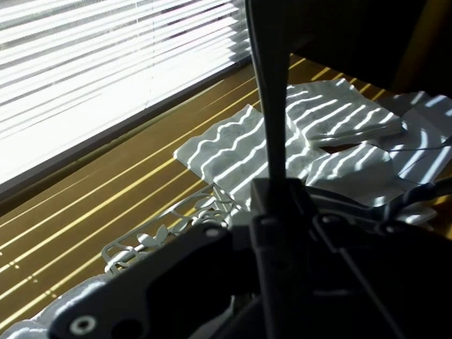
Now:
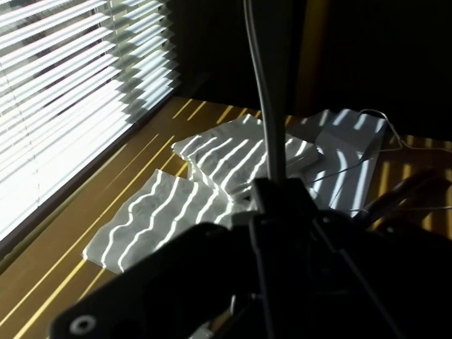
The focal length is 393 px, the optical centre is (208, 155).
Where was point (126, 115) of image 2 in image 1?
[231, 52]
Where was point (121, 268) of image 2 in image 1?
[202, 172]
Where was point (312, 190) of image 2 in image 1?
[387, 156]
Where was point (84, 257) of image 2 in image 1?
[174, 157]
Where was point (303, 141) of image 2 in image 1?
[390, 113]
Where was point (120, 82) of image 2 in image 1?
[234, 21]
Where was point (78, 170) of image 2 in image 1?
[181, 88]
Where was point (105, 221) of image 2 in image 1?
[196, 134]
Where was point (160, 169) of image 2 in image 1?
[251, 105]
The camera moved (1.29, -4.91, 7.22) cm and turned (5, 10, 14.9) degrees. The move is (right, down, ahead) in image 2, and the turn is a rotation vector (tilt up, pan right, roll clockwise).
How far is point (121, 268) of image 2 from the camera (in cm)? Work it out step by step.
Match in image 1: (202, 172)
Lens distortion: small
With the camera's turn undone = (202, 172) rotated by (-5, -10, -14.9) degrees = (142, 217)
Shift in y = 217 - 268 = -51 px
Pixels from centre = 217 - 155 = 62 px
Depth = (focal length · move down - pixels from centre · move ahead) / shift = (393 · (-4.91) - 62 · 7.22) / (-51) = (-1929.63 - 447.64) / (-51) = -2377.27 / (-51) = 46.6 cm
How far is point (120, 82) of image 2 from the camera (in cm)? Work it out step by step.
Match in image 1: (234, 21)
Lens distortion: small
With the camera's turn undone = (234, 21) rotated by (-5, -10, -14.9) degrees = (136, 63)
Shift in y = 63 - 82 = -19 px
Pixels from centre = 63 - 155 = -92 px
Depth = (focal length · move down - pixels from centre · move ahead) / shift = (393 · (-4.91) - (-92) · 7.22) / (-19) = (-1929.63 - (-664.24)) / (-19) = -1265.39 / (-19) = 66.6 cm
